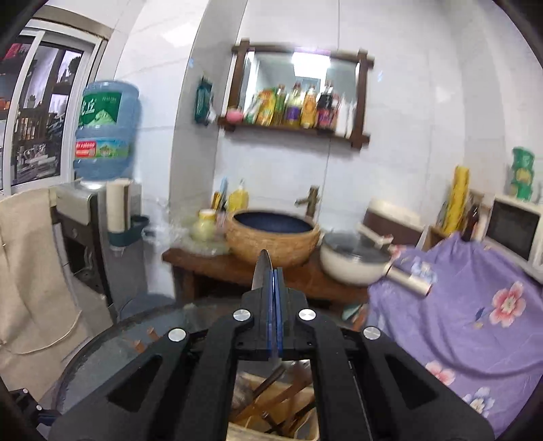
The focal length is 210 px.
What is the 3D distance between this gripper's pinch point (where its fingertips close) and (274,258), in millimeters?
591

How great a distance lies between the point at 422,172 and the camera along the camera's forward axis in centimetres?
92.7

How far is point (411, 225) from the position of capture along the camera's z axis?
782mm

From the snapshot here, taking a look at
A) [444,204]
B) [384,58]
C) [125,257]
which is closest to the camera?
[125,257]

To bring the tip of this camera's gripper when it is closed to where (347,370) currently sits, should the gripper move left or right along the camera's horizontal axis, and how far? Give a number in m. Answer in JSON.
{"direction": "right", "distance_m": 0.022}

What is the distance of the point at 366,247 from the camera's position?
73.0 cm

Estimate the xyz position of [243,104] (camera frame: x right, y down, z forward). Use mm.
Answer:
(-149, -625, 1008)

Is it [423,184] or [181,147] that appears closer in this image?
[181,147]

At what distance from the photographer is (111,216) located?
0.558 meters

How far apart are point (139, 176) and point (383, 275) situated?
1.043 m

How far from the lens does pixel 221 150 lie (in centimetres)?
108.1

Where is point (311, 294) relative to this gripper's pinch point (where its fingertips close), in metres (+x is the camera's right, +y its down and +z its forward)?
(0.136, 0.218, 0.535)

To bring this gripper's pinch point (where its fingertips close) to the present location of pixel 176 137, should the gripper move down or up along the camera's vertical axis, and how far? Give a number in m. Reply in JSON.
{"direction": "up", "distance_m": 0.352}

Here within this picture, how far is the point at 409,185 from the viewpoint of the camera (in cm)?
96.0

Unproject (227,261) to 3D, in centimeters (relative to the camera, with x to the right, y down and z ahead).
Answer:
(-16.3, 16.1, 76.8)

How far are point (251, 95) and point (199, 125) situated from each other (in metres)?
0.359

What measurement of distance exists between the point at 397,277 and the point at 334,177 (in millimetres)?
600

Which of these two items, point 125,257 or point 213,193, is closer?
point 125,257

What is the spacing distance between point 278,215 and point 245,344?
949mm

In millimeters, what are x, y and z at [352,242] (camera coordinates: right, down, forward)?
(316, 89, 768)

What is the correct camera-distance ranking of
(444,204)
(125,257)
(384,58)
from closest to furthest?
(125,257) → (384,58) → (444,204)

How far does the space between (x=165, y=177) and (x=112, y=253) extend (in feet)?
1.229

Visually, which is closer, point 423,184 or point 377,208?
point 377,208

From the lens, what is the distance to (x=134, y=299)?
29.96 inches

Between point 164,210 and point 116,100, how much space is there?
0.487 metres

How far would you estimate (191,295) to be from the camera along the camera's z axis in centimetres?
78.8

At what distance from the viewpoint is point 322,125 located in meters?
0.855
